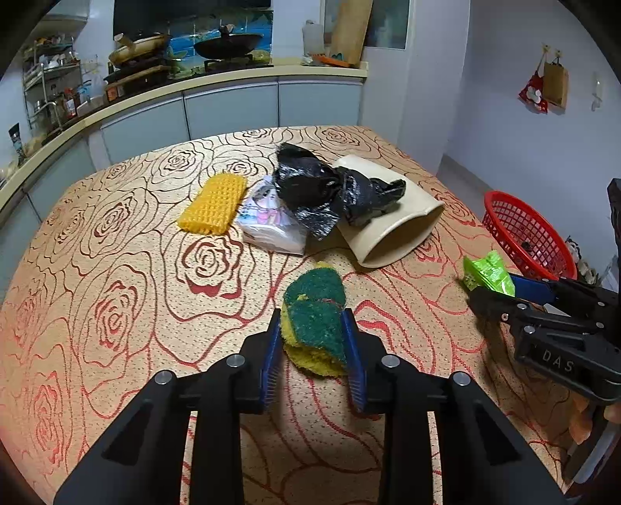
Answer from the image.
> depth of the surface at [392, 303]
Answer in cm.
15.4 centimeters
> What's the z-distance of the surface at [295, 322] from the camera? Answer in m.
0.109 meters
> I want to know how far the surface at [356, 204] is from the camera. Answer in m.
0.144 meters
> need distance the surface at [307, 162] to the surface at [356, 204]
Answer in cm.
4.1 centimeters
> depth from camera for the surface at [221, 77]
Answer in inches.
25.0 inches
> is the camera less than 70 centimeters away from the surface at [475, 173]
No
